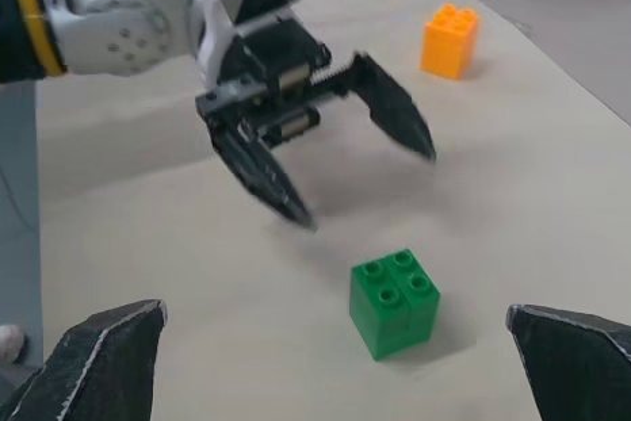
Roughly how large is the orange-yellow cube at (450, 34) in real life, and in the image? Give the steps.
Physical size ≈ 4.9 cm
Edges: (441, 76), (456, 8)
Size in the image = √((456 - 441)² + (76 - 8)²) = 70 px
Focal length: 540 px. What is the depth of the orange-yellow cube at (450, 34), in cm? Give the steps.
Depth = focal length · physical size / size in the image = 540 · 4.9 / 70 = 37.8 cm
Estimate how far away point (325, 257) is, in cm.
29.8
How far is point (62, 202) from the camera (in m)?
0.343
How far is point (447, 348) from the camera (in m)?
0.261
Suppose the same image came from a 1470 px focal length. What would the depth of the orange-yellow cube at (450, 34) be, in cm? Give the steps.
Depth = focal length · physical size / size in the image = 1470 · 4.9 / 70 = 102.9 cm
